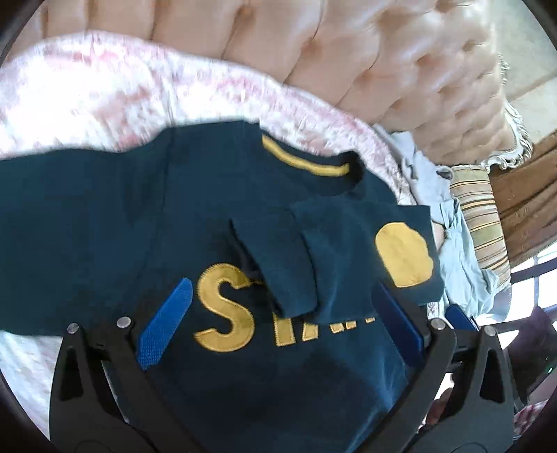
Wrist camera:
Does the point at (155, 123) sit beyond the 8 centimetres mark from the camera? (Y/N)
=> Y
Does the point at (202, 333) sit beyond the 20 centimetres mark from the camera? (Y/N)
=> N
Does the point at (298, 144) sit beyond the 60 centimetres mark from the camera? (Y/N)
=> N
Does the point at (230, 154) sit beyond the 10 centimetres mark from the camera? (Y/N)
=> Y
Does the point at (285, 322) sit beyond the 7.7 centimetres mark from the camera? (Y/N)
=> Y
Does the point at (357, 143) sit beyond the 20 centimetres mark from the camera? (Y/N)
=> Y
